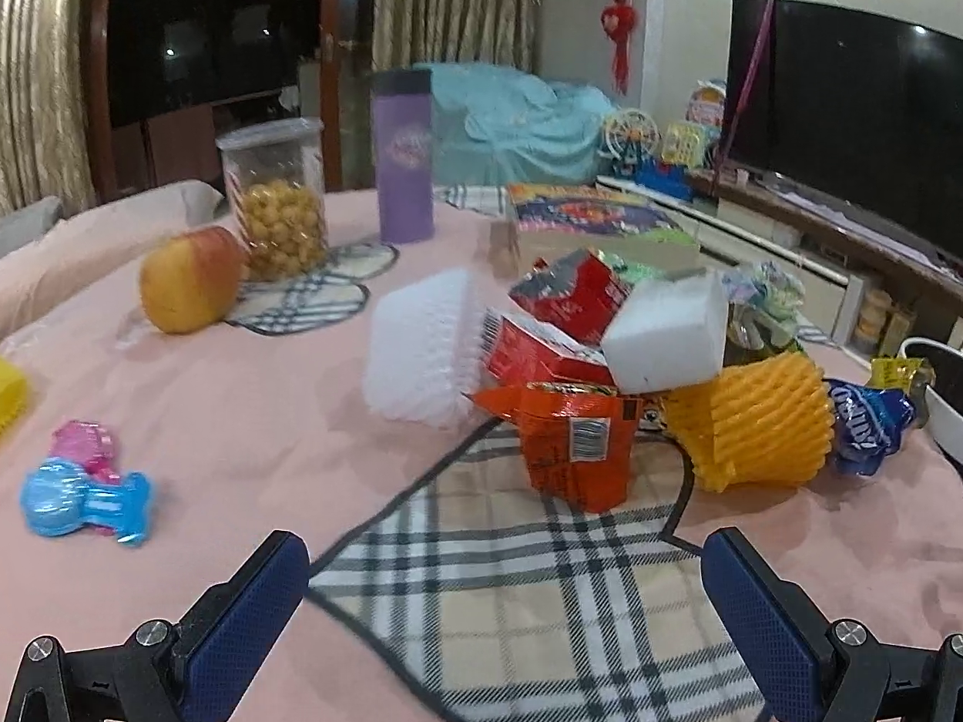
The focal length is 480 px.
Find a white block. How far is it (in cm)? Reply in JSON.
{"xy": [424, 361], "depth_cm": 22.1}
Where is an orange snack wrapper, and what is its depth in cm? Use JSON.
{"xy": [578, 438], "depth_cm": 18.8}
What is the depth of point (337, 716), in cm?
12.5
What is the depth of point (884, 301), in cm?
105.0
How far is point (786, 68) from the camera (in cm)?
110.0
